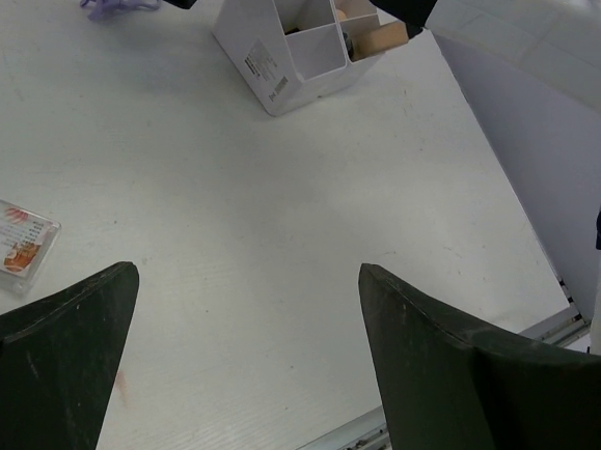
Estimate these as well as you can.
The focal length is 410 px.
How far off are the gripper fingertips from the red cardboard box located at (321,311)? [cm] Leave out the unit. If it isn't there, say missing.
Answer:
missing
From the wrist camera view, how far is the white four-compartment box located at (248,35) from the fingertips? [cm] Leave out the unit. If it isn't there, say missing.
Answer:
40.5
